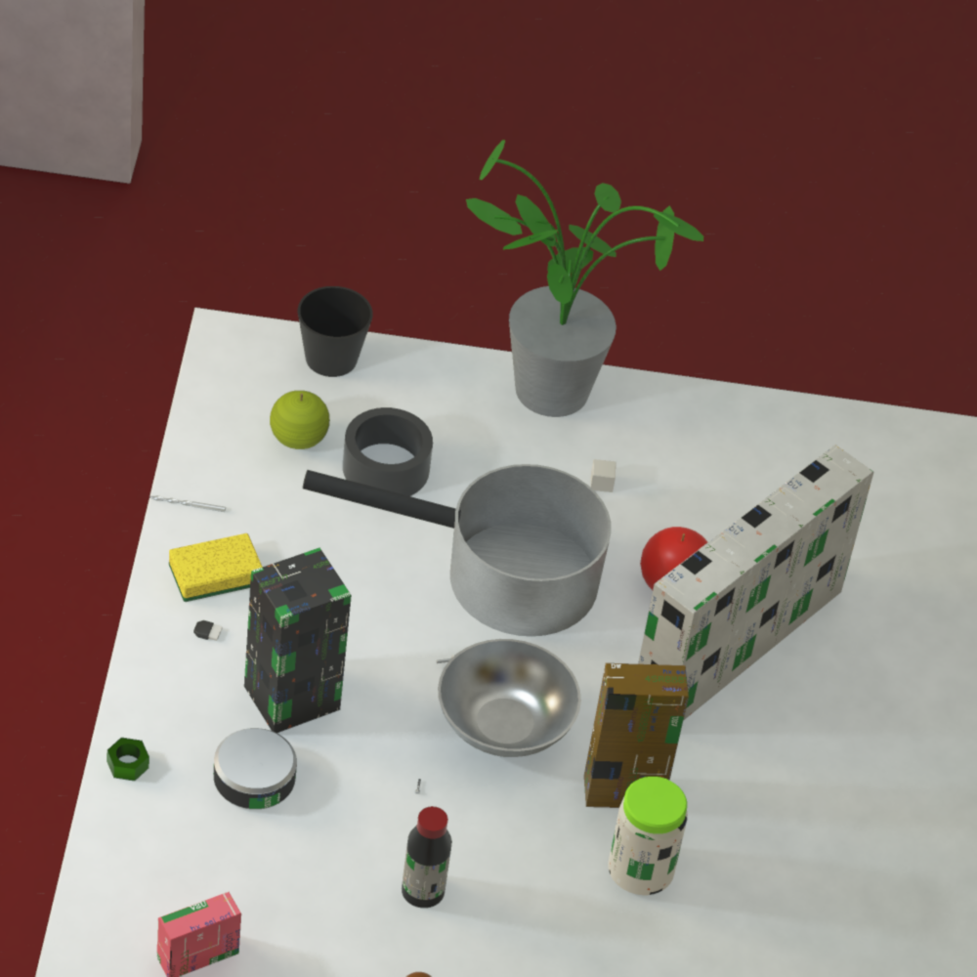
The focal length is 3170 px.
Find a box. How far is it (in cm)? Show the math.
Position in the image: (198, 935)
Edges: (156, 951), (240, 920)
Span in pixels = sqrt((240 - 156)^2 + (951 - 920)^2) = 90 px
Physical span ≈ 8.8 cm
Depth = focal length * physical span / span in pixels = 3170 * 8.8 / 90 = 310.0 cm
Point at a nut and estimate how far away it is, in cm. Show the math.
Position in the image: (127, 749)
Edges: (107, 756), (148, 762)
Span in pixels = sqrt((148 - 107)^2 + (762 - 756)^2) = 41 px
Physical span ≈ 4.3 cm
Depth = focal length * physical span / span in pixels = 3170 * 4.3 / 41 = 332.5 cm
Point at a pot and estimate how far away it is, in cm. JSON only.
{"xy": [510, 543], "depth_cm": 352.1}
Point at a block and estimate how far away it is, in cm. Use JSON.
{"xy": [603, 475], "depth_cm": 357.5}
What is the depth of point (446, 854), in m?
3.129
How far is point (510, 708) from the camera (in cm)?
336.2
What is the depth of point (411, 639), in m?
3.419
